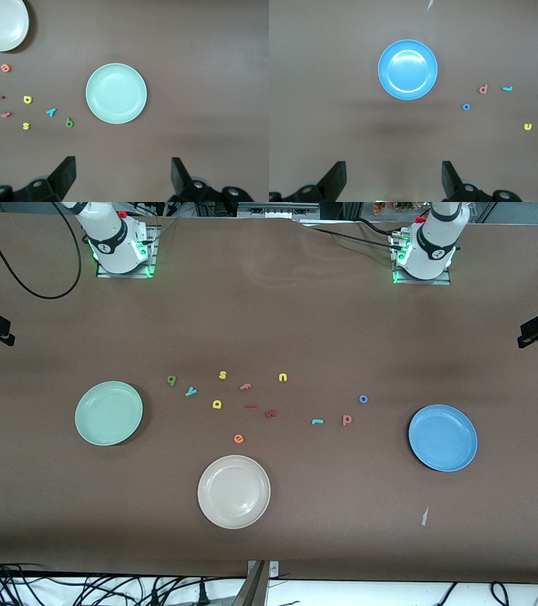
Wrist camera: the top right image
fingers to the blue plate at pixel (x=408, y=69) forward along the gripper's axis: 409mm
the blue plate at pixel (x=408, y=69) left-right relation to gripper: right
